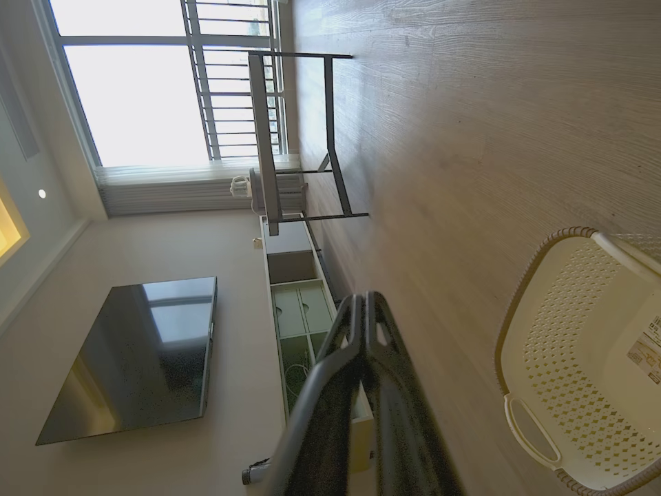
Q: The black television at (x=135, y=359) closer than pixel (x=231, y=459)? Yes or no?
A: no
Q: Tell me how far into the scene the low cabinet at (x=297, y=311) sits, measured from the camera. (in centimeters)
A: ~191.1 cm
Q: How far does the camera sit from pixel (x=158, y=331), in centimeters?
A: ~203.0 cm
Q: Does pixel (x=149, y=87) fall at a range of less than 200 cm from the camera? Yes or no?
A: no
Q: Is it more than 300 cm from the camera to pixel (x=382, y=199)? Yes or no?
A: no
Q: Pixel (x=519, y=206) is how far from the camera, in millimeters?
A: ~623 mm
